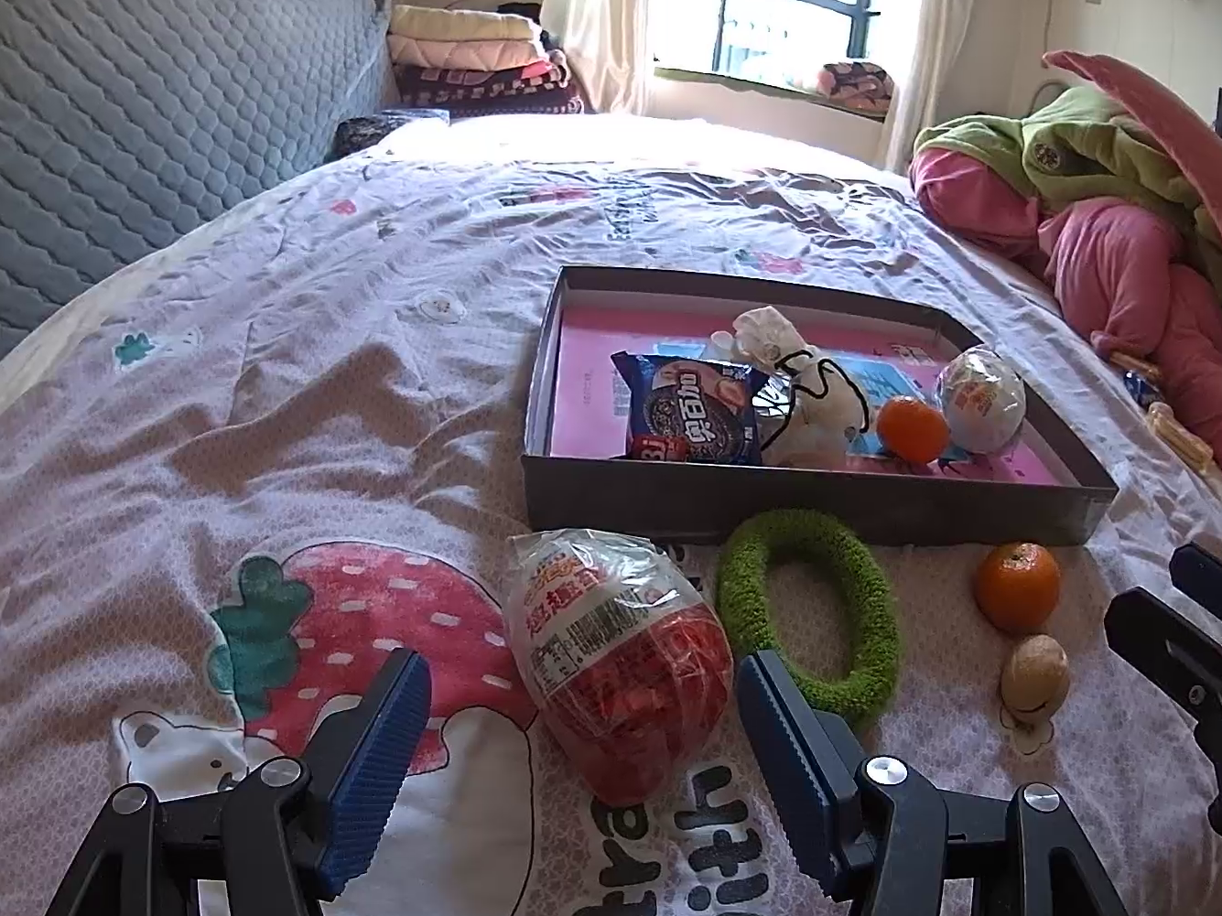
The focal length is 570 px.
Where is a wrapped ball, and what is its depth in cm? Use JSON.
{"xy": [984, 401], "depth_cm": 23.1}
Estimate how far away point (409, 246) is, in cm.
42.7
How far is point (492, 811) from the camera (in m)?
0.13
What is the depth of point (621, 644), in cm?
13.1
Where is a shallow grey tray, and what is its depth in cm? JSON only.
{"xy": [675, 495], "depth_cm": 20.1}
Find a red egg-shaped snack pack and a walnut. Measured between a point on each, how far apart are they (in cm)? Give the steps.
Red egg-shaped snack pack: pixel (618, 662), depth ~ 13.0 cm
Walnut: pixel (1036, 675), depth ~ 14.8 cm
Difference across the image ~ 15.4 cm
Depth difference = 14.8 - 13.0 = 1.8 cm
Distance = sqrt(difference across the image**2 + depth difference**2) = sqrt(15.4**2 + 1.8**2) = 15.5 cm
